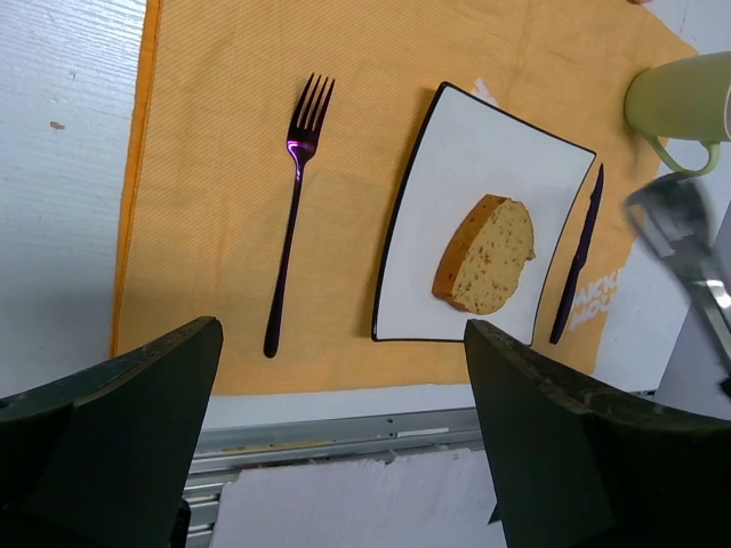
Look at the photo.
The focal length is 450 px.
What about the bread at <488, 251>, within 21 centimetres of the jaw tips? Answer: no
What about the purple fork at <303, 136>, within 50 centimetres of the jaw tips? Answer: yes
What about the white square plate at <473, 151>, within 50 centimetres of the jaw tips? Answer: yes
